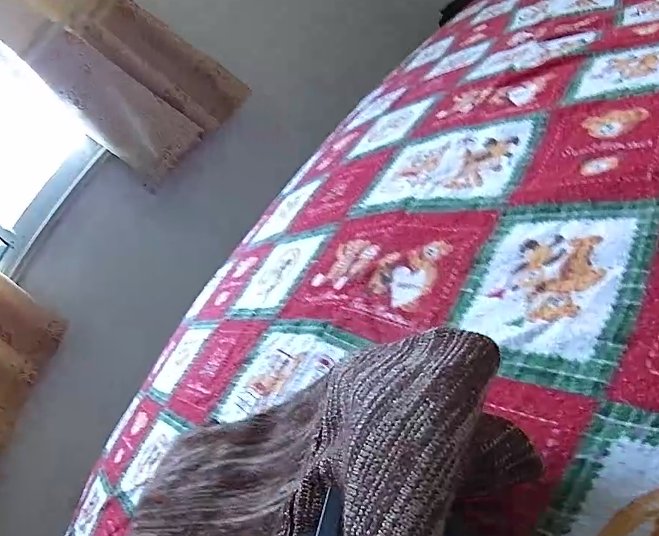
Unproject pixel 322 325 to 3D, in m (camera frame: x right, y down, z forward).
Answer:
(-0.004, 0.035, 0.273)

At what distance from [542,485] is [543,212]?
132 mm

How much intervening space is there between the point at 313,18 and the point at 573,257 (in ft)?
5.250

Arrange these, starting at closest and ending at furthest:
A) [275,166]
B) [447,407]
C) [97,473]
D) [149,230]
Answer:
[447,407], [97,473], [149,230], [275,166]

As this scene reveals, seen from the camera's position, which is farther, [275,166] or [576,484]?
[275,166]

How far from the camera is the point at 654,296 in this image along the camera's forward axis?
0.128 meters

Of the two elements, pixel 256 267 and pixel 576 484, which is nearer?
pixel 576 484

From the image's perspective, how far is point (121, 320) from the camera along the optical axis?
117.3cm

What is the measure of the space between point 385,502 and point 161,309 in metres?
1.253

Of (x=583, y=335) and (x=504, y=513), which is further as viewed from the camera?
(x=583, y=335)

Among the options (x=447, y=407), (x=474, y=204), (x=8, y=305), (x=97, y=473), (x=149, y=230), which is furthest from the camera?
(x=149, y=230)

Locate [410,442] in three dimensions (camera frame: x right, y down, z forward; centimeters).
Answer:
(1.7, 3.6, 9.0)

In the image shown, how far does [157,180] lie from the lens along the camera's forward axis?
46.52 inches

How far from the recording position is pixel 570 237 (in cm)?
17.7

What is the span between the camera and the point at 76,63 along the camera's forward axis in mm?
1002

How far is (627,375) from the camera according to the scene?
118 millimetres

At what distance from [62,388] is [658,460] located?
1290mm

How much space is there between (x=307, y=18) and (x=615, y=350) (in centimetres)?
163.9

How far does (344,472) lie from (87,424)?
1.253m

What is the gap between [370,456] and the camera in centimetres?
9.1

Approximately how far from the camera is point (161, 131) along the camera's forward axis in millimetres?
1130

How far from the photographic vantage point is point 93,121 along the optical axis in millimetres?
1074

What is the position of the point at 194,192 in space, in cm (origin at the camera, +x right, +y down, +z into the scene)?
(-39.3, -23.1, 128.8)
